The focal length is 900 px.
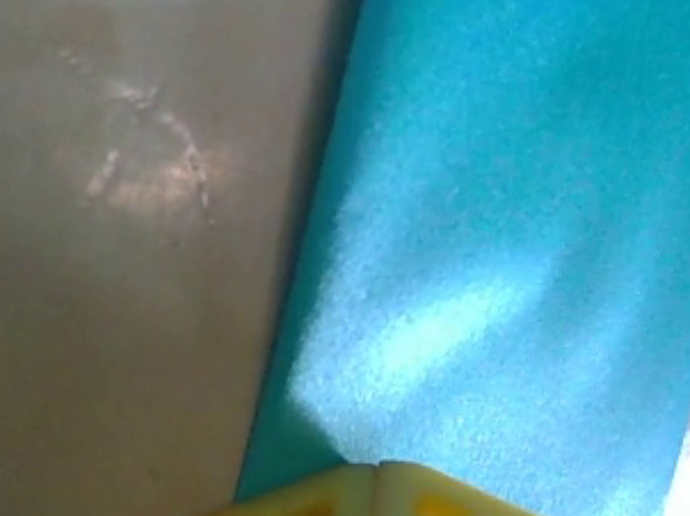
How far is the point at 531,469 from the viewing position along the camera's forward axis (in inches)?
4.75

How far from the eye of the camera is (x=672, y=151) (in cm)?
11.4

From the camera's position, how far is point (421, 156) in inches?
3.08

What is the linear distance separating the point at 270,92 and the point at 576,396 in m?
0.07

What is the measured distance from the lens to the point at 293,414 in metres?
0.08

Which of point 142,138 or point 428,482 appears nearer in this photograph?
point 142,138

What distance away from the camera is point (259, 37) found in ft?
0.20

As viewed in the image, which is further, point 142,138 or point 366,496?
point 366,496

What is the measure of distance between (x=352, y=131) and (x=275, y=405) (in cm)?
2.5

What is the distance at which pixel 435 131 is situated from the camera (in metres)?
0.08

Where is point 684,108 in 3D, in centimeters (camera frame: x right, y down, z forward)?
(4.3, -1.9, 11.1)

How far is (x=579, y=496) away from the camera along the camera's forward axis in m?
0.14

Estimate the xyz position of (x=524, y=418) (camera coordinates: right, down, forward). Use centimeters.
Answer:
(2.2, 2.0, 11.4)

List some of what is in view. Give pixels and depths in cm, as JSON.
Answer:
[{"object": "narrow teal-blue folded rectangle", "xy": [602, 85], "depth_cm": 9.5}]

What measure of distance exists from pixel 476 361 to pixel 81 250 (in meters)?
0.05

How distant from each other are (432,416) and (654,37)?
4.9 cm

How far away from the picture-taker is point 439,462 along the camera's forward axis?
102 mm

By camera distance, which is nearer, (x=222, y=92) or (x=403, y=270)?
(x=222, y=92)
